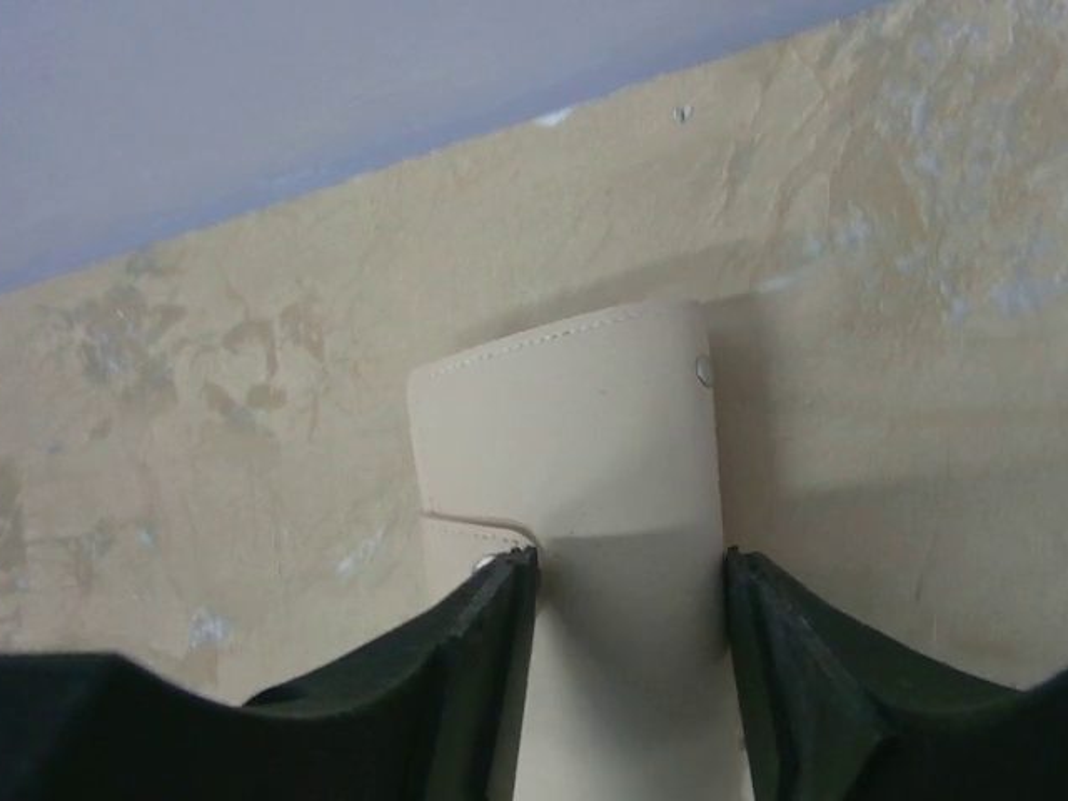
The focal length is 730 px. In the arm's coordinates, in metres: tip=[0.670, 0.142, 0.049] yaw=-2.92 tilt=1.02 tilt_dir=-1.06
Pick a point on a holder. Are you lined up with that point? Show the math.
Holder: pixel (571, 436)
Where the gripper would land if it went straight down: (633, 538)
Error right in the picture ≈ -0.010 m
Error up in the picture ≈ 0.021 m
Picture right, in the arm's axes = (cos(yaw), sin(yaw)) = (cos(-2.92), sin(-2.92)) = (-0.976, -0.220)
Picture up, in the arm's axes = (-sin(yaw), cos(yaw)) = (0.220, -0.976)
Move = error right · picture right + error up · picture up = -0.010 · (-0.976, -0.220) + 0.021 · (0.220, -0.976) = (0.014, -0.018) m
New position = tip + move = (0.670, 0.142) + (0.014, -0.018) = (0.684, 0.124) m
Length of the move = √(0.014² + (-0.018)²) = 0.023 m
Lined up (within 0.02 m)? 0.023 ≥ 0.02, so no
